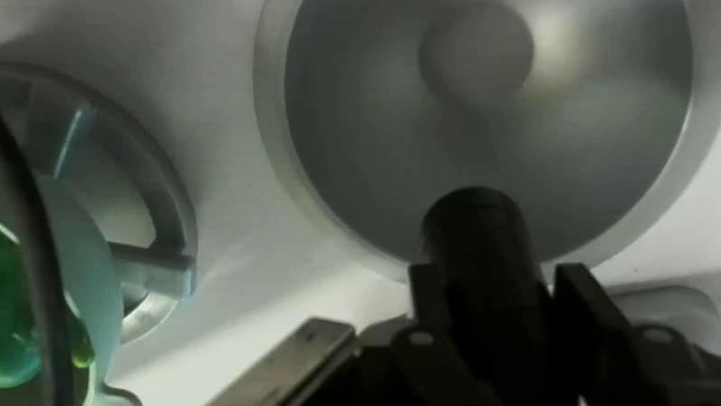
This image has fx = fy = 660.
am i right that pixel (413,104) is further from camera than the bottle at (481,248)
yes
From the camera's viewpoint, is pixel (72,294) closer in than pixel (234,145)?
yes
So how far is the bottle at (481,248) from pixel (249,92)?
Looks like 4.7 in.
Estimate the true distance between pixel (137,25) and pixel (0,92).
That's roughly 2.2 in.
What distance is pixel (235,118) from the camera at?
Maybe 9.9 in.
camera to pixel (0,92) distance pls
9.8 in, roughly.
